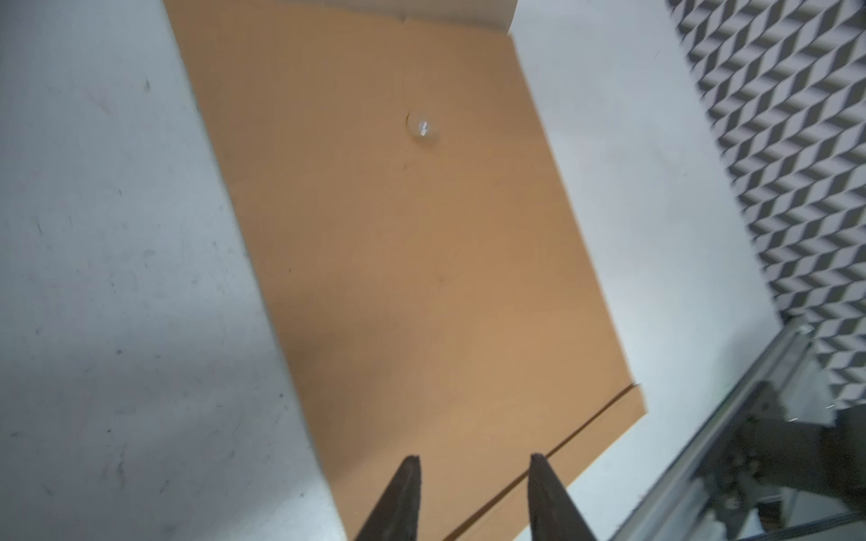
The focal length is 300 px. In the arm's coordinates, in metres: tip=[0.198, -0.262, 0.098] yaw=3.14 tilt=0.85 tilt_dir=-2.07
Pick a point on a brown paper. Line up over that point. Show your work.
Brown paper: at (419, 256)
Where the gripper would land: (379, 418)
Gap right in the picture ~ 0.022 m
Gap up in the picture ~ 0.092 m
Picture right, in the arm's axes = (cos(yaw), sin(yaw)) = (cos(3.14), sin(3.14)) = (-1.000, 0.002)
Picture up, in the arm's axes = (-sin(yaw), cos(yaw)) = (-0.002, -1.000)
Move = gap right * picture right + gap up * picture up = 0.022 * (-1.000, 0.002) + 0.092 * (-0.002, -1.000) = (-0.022, -0.092) m
New position = tip + move = (0.198, -0.262) + (-0.022, -0.092) = (0.176, -0.354) m
Length of the move = sqrt((-0.022)**2 + (-0.092)**2) = 0.095 m
Already lined up (within 0.02 m)? 0.095 >= 0.02, so no
